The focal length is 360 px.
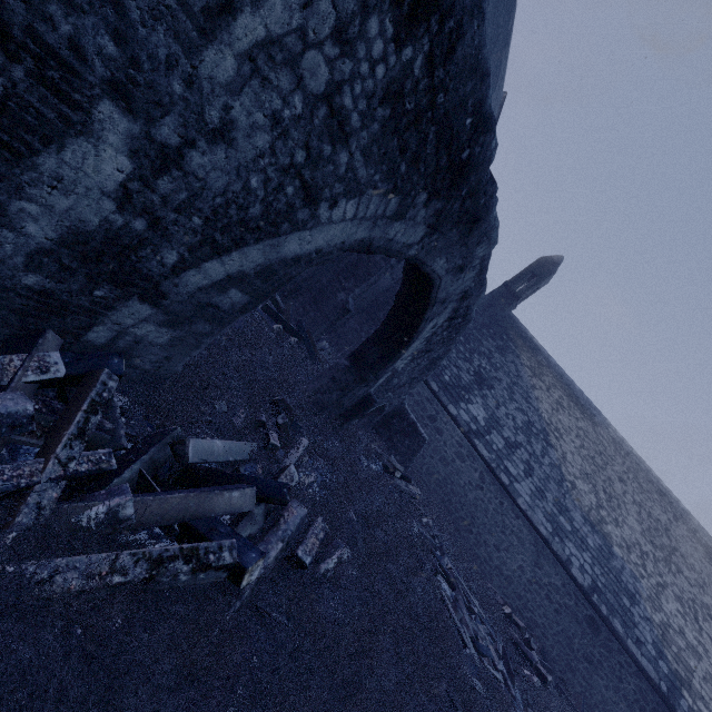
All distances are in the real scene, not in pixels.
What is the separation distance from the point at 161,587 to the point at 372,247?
3.52 m

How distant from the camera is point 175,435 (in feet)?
10.7

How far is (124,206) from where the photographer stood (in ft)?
7.14

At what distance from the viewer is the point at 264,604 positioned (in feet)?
10.4

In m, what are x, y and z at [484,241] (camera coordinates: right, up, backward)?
(1.92, 1.71, -5.33)

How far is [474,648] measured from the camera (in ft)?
24.3

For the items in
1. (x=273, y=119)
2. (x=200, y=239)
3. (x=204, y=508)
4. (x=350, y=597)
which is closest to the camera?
(x=273, y=119)

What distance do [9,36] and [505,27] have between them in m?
15.9

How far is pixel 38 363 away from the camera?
2.43 meters

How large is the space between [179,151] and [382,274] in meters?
10.0

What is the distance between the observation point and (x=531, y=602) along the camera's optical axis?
12.3 meters

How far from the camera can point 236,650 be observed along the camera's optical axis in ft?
8.43

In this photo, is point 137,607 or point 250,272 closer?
point 137,607

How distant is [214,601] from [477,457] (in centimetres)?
1242

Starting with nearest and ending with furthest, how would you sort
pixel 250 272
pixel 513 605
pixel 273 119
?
pixel 273 119 < pixel 250 272 < pixel 513 605

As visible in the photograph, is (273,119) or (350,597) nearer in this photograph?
(273,119)

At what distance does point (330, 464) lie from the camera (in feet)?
23.1

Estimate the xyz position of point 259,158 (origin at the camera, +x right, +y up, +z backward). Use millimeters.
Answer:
(-663, 1360, -2451)

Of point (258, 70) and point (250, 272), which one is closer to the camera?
point (258, 70)

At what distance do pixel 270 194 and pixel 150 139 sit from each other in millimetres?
869

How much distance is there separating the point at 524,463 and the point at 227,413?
13.0 metres

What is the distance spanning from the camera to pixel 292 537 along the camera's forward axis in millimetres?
3801

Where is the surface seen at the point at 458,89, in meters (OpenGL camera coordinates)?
(0.83, 2.15, -2.87)
